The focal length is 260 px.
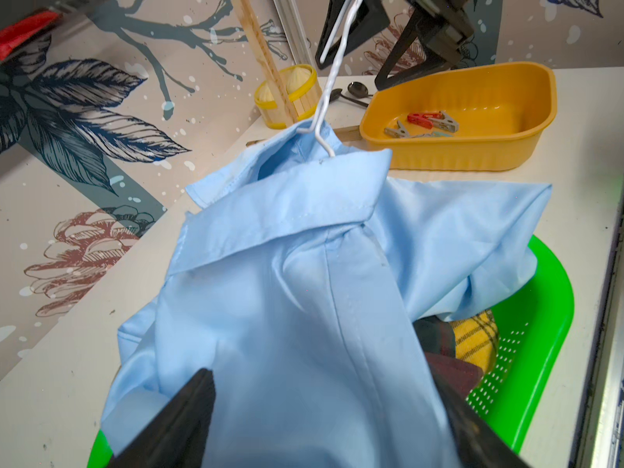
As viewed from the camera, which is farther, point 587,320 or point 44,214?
point 44,214

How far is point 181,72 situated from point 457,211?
678 mm

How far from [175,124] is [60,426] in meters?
0.56

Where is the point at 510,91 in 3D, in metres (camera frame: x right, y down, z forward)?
(0.305, -0.206, 0.404)

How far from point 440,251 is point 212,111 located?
0.68m

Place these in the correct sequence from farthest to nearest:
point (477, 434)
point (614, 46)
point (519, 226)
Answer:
1. point (614, 46)
2. point (519, 226)
3. point (477, 434)

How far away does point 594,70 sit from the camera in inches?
16.15

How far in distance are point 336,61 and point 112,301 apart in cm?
54.5

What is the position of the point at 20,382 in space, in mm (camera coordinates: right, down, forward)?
(-508, 242, 456)

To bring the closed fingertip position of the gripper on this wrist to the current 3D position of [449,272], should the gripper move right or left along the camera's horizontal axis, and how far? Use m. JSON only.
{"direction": "right", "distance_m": 0.097}

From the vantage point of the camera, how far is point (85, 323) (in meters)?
0.48

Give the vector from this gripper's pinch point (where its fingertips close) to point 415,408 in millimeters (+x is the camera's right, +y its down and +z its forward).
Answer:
(31, 0, -17)

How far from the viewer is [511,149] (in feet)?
1.07

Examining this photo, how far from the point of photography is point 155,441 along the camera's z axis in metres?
0.06

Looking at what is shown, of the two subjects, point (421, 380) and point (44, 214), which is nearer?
point (421, 380)

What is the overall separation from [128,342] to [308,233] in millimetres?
185

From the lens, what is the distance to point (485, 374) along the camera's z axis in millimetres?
197

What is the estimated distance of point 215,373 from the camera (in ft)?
0.46

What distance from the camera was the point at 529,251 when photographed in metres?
0.20

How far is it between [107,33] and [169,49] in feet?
0.37

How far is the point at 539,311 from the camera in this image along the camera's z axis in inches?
7.24

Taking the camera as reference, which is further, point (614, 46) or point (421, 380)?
point (614, 46)

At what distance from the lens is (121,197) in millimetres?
578

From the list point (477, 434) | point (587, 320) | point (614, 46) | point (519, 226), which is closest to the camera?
point (477, 434)

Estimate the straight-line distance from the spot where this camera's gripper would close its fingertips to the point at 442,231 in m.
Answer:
0.14

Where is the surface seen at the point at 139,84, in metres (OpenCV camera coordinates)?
(-0.370, -0.302, 0.554)

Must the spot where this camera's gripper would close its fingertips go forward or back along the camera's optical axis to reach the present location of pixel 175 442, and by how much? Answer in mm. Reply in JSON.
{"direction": "back", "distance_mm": 27}
